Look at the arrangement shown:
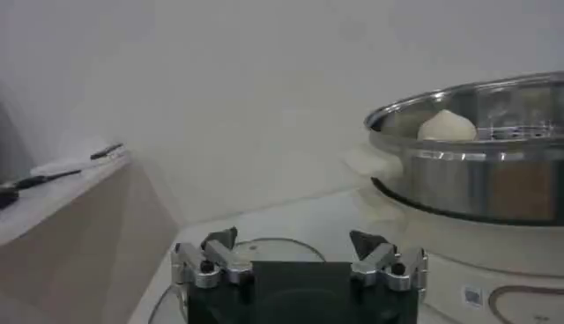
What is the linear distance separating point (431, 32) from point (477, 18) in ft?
0.30

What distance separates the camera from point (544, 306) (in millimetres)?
258

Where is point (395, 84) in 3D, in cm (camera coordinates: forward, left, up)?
(62.9, -25.0, 16.8)

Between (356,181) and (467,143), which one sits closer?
(467,143)

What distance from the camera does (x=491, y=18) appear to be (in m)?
0.58

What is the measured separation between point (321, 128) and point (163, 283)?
0.45 metres

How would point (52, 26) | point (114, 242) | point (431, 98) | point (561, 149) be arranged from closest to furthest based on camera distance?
point (561, 149), point (431, 98), point (52, 26), point (114, 242)

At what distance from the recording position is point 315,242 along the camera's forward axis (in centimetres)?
53.7

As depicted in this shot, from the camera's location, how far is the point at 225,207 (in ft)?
2.37

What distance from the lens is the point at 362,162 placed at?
0.31 metres

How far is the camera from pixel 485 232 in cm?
25.2

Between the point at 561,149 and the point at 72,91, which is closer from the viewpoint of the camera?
the point at 561,149

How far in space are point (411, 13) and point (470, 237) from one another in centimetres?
49.7

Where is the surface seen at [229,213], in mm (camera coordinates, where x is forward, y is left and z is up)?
(726, 126, -128)

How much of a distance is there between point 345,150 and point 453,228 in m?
0.42

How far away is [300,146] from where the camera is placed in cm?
67.7

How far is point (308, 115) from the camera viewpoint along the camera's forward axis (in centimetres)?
65.5

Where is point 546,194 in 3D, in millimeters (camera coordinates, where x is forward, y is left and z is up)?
(216, -200, -24)

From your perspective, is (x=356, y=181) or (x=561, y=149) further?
(x=356, y=181)

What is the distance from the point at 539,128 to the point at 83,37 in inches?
32.45

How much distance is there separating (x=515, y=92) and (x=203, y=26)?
55.9cm

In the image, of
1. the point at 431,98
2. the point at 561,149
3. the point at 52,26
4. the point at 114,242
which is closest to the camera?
the point at 561,149

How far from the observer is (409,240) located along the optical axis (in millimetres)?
329
